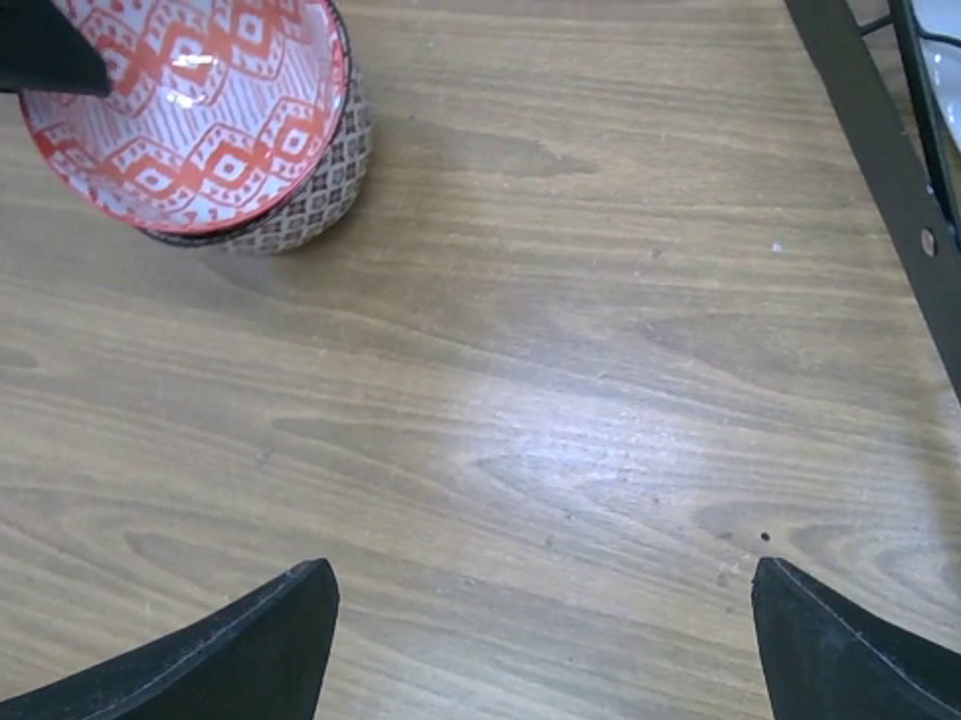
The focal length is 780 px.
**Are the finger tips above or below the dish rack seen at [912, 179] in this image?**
The finger tips appear below the dish rack seen at [912, 179] in the image.

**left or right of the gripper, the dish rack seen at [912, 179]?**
Right!

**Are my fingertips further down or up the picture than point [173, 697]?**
In the picture, the fingertips appear further up.

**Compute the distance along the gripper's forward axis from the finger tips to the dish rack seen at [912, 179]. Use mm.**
The dish rack seen at [912, 179] is 124 millimeters ahead.

